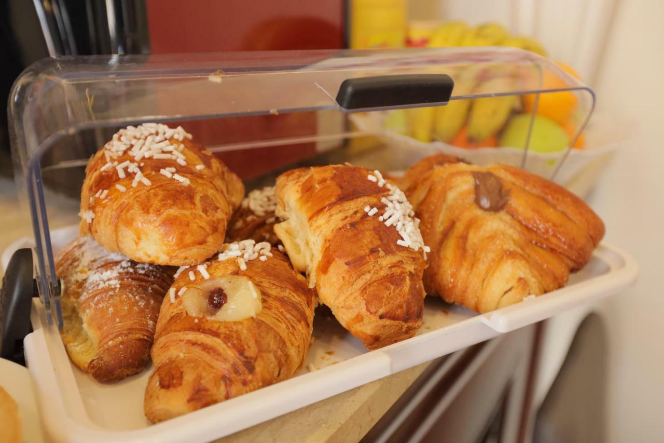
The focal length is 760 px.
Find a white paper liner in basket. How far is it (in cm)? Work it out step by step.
Pixel: (535, 161)
Opposite edges: (358, 128), (605, 163)
Apparent size = √((605 − 358)² + (163 − 128)²) = 249 px
Physical size ≈ 25.4 cm
Distance = focal length × physical size / apparent size = 760 × 25.4 / 249 = 77.5 cm
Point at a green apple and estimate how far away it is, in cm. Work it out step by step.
Pixel: (538, 135)
Opposite edges: (503, 130), (569, 139)
Apparent size = √((569 − 503)² + (139 − 130)²) = 67 px
Physical size ≈ 6.4 cm
Distance = focal length × physical size / apparent size = 760 × 6.4 / 67 = 72.6 cm
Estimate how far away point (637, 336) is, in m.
0.816
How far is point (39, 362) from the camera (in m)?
0.496
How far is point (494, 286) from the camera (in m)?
0.575
